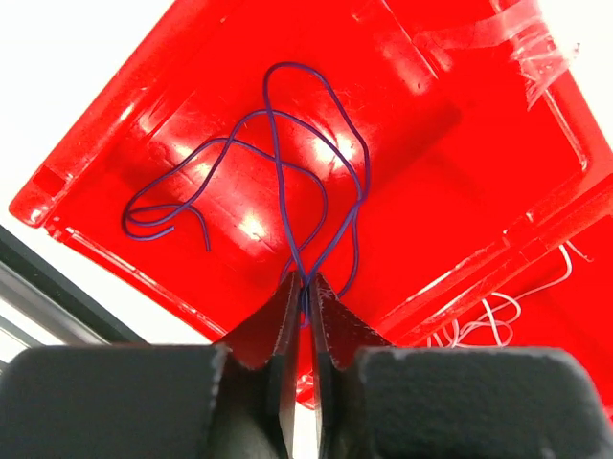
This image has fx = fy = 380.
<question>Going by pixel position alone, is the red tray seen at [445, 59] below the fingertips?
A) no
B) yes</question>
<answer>A</answer>
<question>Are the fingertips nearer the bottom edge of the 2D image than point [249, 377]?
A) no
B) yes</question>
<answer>A</answer>
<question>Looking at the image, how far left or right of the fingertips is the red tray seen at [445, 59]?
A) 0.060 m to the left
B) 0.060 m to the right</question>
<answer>B</answer>
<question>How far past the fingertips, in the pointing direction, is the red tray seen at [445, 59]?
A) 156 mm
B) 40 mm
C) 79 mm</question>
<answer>C</answer>
